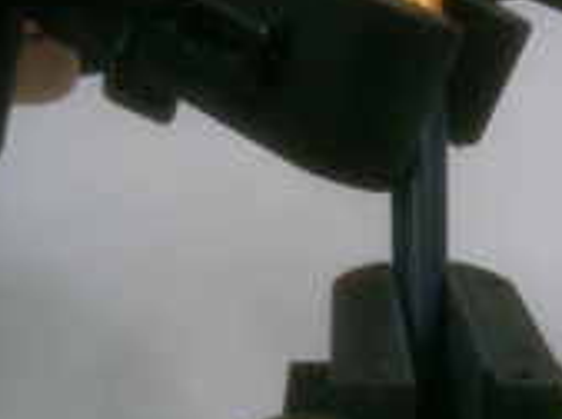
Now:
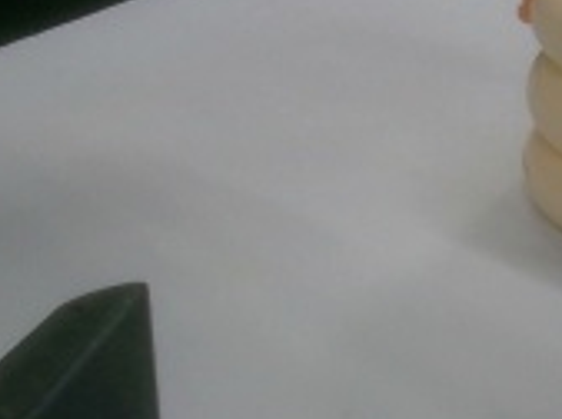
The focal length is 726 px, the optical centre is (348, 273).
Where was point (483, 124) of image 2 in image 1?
out of view
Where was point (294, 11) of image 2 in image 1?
[537, 75]
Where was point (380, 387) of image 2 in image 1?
out of view
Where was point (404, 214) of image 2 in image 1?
out of view
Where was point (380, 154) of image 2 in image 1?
out of view
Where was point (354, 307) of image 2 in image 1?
out of view
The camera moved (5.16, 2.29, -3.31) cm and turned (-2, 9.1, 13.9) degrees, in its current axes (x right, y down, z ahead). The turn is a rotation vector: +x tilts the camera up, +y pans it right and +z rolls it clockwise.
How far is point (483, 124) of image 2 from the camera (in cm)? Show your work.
In image 1: out of view, so can't triangulate
Depth ≈ 36.7 cm
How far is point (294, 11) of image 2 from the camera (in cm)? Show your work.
In image 1: (537, 75)
Lens distortion: small
With the camera's turn undone = (537, 75) rotated by (2, -9.1, -13.9) degrees = (365, 27)
Disparity in x = 365 − 294 = 71 px
Pixels from centre = 365 − 348 = 17 px
Depth = (focal length × move right − pixels from centre × move ahead) ÷ disparity = (726 × 5.16 − 17 × (-3.31)) ÷ 71 = (3746.16 − (-56.27)) ÷ 71 = 3802.43 ÷ 71 = 53.6 cm
